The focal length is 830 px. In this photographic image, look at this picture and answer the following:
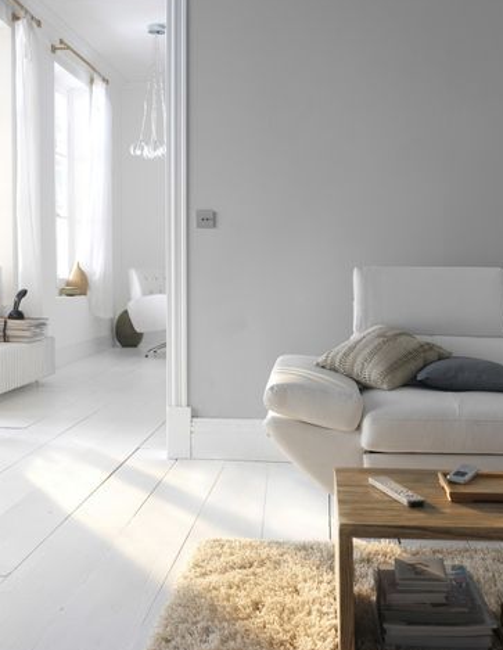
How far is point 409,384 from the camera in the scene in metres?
3.19

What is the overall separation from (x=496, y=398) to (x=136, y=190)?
6769 millimetres

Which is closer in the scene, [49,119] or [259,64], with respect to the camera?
[259,64]

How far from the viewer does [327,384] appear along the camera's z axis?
2.88m

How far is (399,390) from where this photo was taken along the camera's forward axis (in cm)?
309

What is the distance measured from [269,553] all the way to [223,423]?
55.6 inches

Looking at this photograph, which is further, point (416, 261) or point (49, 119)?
point (49, 119)

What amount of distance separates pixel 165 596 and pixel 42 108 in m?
5.11

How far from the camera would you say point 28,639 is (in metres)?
1.96

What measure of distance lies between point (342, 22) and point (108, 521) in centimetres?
243

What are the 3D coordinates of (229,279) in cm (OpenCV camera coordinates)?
(-10, -21, 387)

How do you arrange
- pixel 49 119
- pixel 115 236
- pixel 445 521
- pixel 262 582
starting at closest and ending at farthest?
pixel 445 521 → pixel 262 582 → pixel 49 119 → pixel 115 236

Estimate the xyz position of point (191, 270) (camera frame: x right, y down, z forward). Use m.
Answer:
(-0.28, -0.25, 3.87)

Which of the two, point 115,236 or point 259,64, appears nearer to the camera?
point 259,64

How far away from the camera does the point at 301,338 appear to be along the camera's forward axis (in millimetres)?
3873

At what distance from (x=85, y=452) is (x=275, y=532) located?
1.43m

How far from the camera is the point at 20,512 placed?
2.97 metres

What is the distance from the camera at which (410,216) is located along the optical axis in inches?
150

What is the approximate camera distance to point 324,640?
1.92 metres

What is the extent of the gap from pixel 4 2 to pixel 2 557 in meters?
4.40

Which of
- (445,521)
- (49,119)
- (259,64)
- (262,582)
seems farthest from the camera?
(49,119)

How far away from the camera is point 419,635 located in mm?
1867

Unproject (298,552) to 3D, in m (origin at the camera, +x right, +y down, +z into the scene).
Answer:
(0.14, 0.68, 2.52)
